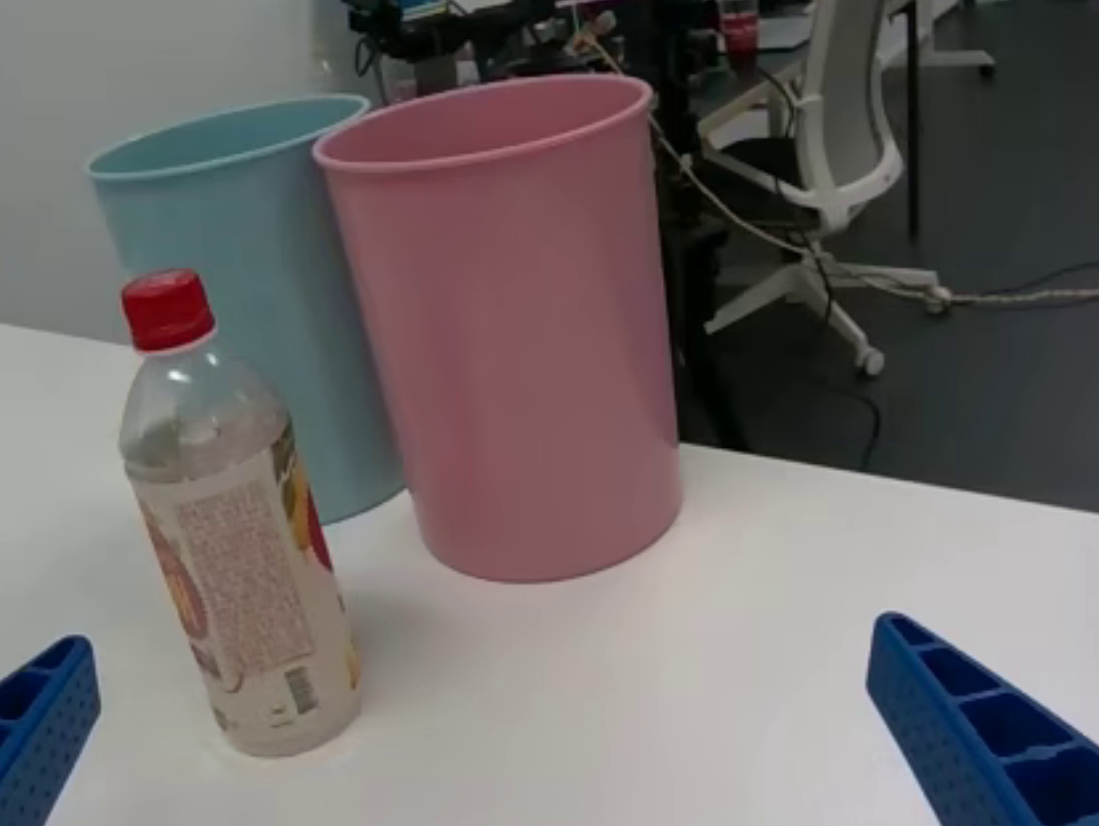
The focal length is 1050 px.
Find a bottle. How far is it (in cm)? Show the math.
Location: (237, 527)
Endpoints: (150, 539), (309, 486)
Apparent size = √((309 - 150)² + (539 - 486)²) = 168 px
Real size ≈ 6.6 cm
Depth = focal length · real size / apparent size = 1050 · 6.6 / 168 = 41.2 cm
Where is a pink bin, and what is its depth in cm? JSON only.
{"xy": [505, 320], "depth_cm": 46.4}
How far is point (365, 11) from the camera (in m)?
1.17
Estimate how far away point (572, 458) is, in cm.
49.7
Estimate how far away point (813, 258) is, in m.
2.49
